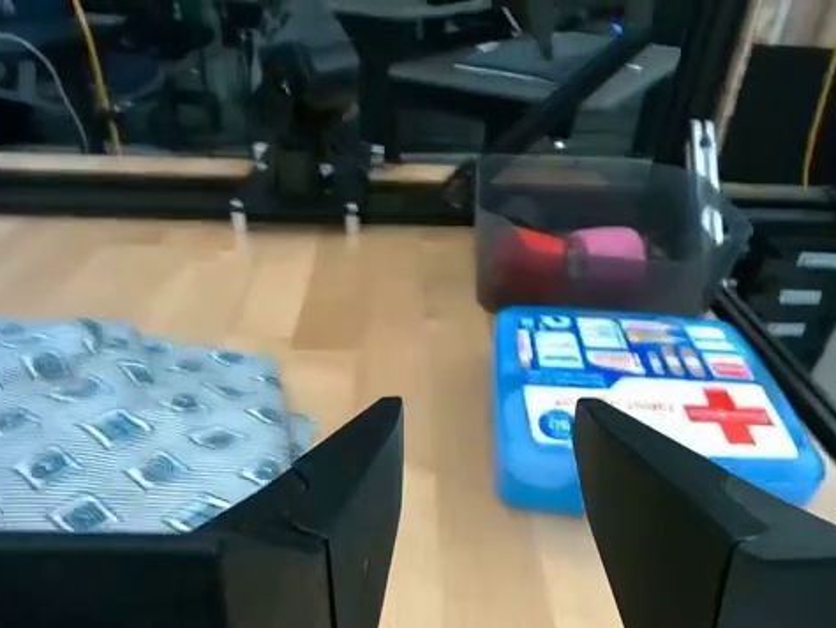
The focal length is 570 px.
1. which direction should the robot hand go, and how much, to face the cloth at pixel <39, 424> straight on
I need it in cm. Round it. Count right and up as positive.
-17, -7
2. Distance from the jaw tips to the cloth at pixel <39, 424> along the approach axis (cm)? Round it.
11
